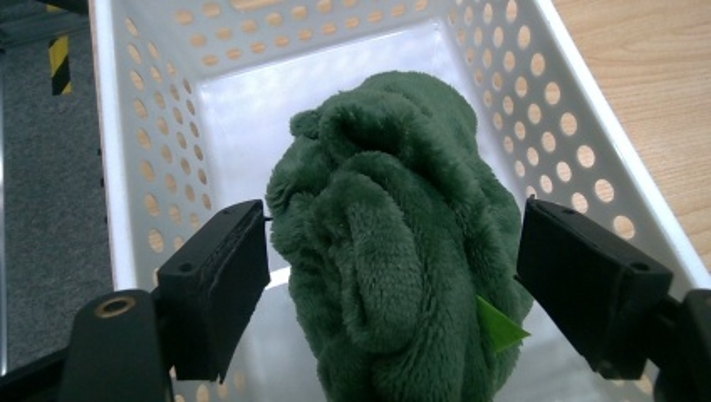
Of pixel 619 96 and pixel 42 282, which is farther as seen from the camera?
pixel 42 282

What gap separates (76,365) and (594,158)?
0.15 meters

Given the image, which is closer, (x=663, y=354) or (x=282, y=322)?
(x=663, y=354)

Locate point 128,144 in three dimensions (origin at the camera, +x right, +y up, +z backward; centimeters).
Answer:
(-8.1, 2.0, -12.9)

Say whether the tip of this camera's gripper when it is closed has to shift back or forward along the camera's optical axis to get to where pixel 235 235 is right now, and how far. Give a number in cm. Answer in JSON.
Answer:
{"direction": "back", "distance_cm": 3.3}

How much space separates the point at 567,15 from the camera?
0.735 ft

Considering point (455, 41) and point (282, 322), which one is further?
point (455, 41)

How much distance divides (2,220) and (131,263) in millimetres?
1051

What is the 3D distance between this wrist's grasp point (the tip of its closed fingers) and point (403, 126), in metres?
0.03

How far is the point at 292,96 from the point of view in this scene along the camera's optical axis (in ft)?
0.70

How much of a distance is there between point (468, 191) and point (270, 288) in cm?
11.5

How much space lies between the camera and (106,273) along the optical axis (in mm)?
799

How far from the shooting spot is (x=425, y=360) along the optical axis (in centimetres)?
8.6

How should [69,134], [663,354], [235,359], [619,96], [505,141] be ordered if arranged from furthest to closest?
[69,134]
[619,96]
[505,141]
[235,359]
[663,354]

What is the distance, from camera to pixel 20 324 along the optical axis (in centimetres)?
78.4

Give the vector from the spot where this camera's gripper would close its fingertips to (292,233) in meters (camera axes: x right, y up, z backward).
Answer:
(-0.032, -0.004, -0.017)

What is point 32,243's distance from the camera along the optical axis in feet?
2.71

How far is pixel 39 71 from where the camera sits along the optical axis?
942 millimetres

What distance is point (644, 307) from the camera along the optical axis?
0.07m

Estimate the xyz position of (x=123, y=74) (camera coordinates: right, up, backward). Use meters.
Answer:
(-0.089, 0.049, -0.139)

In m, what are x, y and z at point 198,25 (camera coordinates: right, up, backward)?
(-0.079, 0.089, -0.183)

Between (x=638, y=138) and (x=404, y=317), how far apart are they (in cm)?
19.3

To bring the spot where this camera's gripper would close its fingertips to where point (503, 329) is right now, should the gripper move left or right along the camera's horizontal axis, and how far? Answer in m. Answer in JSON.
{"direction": "right", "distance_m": 0.032}

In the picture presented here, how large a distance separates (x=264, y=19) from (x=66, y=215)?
0.91 m

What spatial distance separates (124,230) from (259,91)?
12.4cm

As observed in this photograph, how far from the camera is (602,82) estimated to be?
21.0cm

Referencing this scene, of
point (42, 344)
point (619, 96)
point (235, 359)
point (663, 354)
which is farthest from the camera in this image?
point (42, 344)
